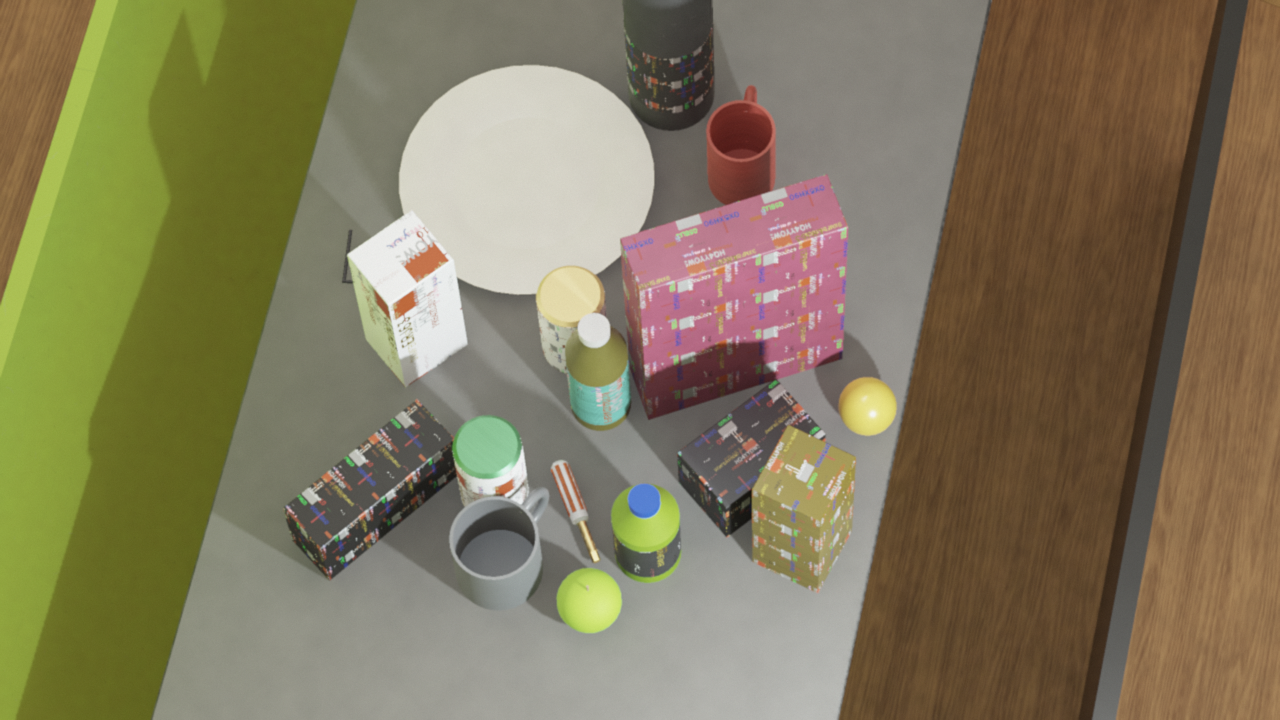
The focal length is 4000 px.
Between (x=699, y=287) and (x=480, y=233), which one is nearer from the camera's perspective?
(x=699, y=287)

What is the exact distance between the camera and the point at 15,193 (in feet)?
16.172

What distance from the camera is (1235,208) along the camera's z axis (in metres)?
4.874

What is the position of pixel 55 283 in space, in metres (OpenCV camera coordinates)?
(-0.547, -0.072, 3.748)

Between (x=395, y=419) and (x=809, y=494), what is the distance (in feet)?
1.401

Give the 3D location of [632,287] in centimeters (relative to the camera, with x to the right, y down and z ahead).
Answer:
(-0.7, -6.7, 371.2)

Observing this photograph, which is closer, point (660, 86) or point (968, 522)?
point (660, 86)

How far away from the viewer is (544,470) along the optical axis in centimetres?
392.3

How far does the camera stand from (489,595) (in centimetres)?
382.8

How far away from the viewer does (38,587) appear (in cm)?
390.1

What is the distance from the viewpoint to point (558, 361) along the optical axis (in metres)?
3.938

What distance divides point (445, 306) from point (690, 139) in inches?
13.88

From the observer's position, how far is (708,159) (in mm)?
3986

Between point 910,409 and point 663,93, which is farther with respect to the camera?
point 910,409

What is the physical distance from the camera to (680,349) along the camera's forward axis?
381.1 cm

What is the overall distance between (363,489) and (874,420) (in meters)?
0.499

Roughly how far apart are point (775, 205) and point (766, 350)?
0.226m
